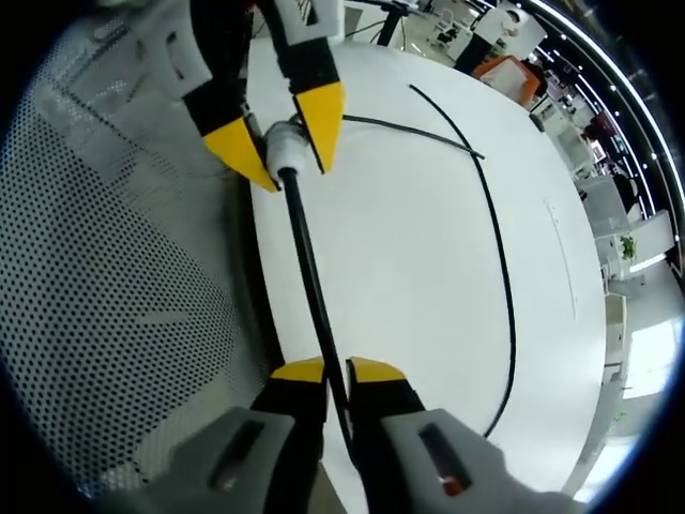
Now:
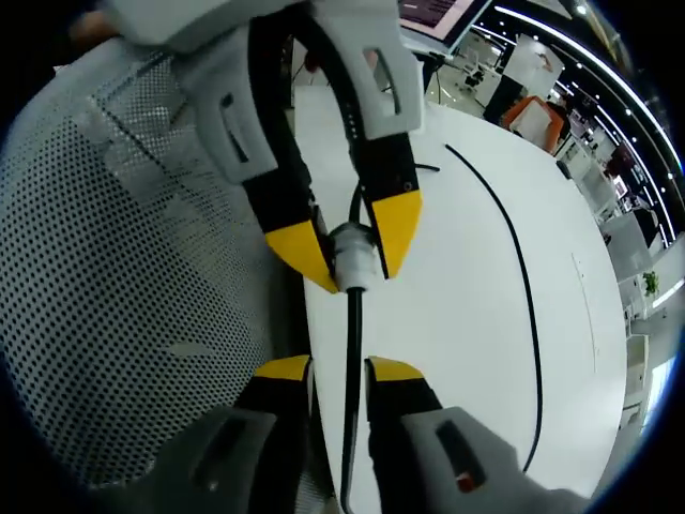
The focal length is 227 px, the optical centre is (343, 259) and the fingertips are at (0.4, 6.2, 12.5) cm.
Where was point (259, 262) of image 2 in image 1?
[221, 218]
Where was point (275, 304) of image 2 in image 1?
[236, 258]
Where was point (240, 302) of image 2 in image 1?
[210, 262]
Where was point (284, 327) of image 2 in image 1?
[244, 279]
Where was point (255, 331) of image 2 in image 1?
[226, 289]
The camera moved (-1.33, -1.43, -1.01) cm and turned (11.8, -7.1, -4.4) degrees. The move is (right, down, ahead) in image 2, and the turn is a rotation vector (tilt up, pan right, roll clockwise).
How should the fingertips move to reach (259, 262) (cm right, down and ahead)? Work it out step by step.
In image 1: (221, 218)
Lens distortion: too large to triangulate
Depth ≈ 20.5 cm
Right of the camera ≈ -8.0 cm
Down from the camera ≈ 0.3 cm
Offset = (right, down, depth) - fingertips = (-8.0, 0.3, 20.5) - (0.4, 6.2, 12.5) = (-8.4, -5.9, 8.0) cm
Is that point where the fingertips would close? no
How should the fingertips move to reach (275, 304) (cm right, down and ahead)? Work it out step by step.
In image 1: (236, 258)
Lens distortion: too large to triangulate
Depth ≈ 19.4 cm
Right of the camera ≈ -6.1 cm
Down from the camera ≈ 4.0 cm
Offset = (right, down, depth) - fingertips = (-6.1, 4.0, 19.4) - (0.4, 6.2, 12.5) = (-6.5, -2.2, 6.9) cm
Is that point where the fingertips would close? no
